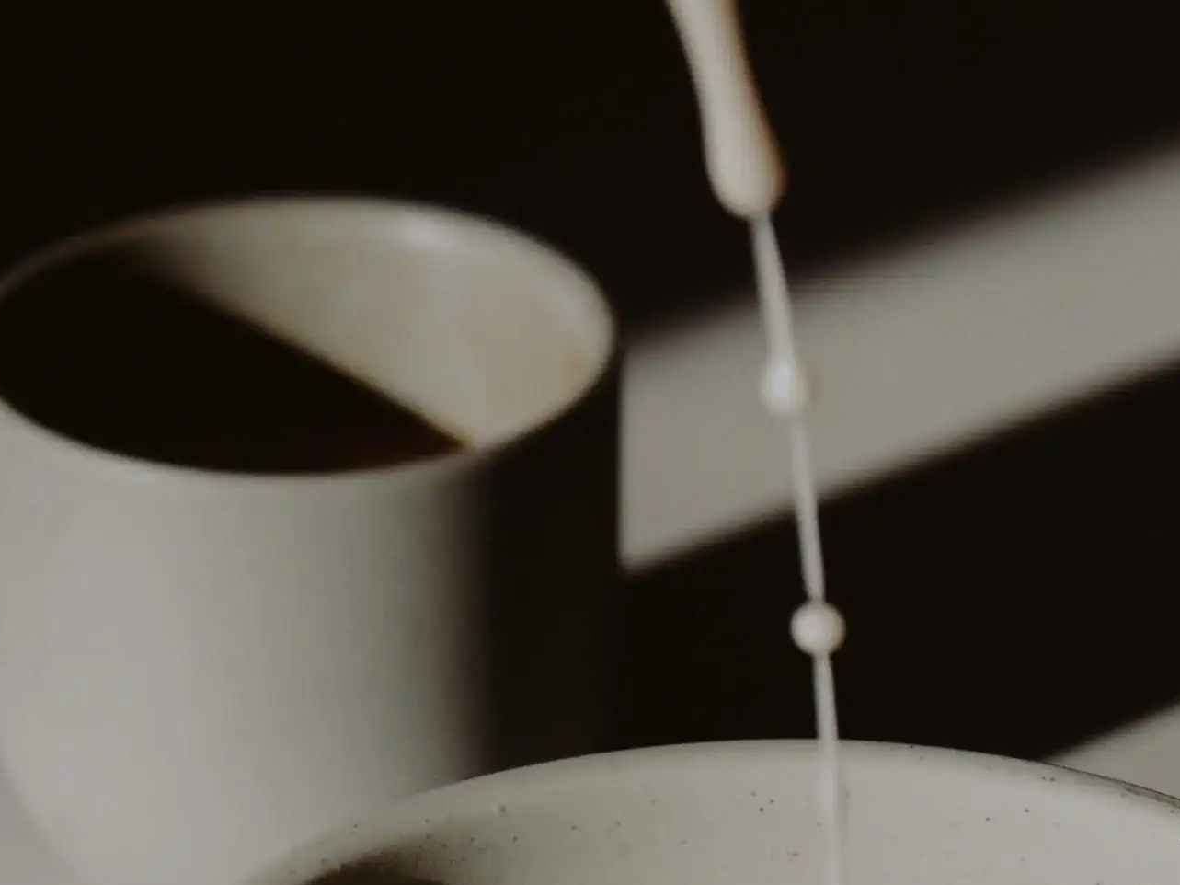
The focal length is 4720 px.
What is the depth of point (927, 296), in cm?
73.3
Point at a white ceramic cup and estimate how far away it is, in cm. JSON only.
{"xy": [292, 580], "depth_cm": 52.7}
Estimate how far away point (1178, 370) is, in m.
0.71
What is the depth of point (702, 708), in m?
0.62
